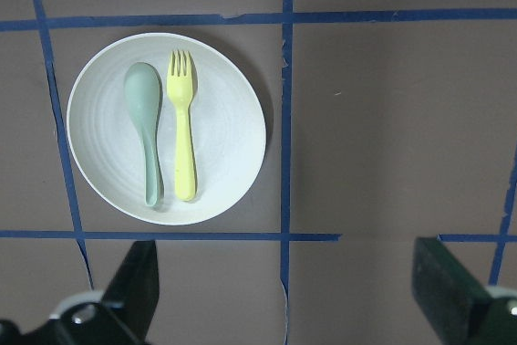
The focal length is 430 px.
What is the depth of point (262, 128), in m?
0.423
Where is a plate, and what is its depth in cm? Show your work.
Position in the image: (229, 131)
Edge pixels: (66, 121), (264, 136)
Span in pixels = √((264 - 66)² + (136 - 121)²) = 199 px
Real span ≈ 19.6 cm
Distance from the camera = focal length · real span / span in pixels = 430 · 19.6 / 199 = 42.4 cm
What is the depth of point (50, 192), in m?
0.478
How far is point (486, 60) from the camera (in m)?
0.404
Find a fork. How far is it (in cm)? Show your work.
Position in the image: (180, 73)
Edge pixels: (179, 50), (182, 199)
Span in pixels = √((182 - 179)² + (199 - 50)²) = 149 px
Real span ≈ 15.5 cm
Distance from the camera = focal length · real span / span in pixels = 430 · 15.5 / 149 = 44.7 cm
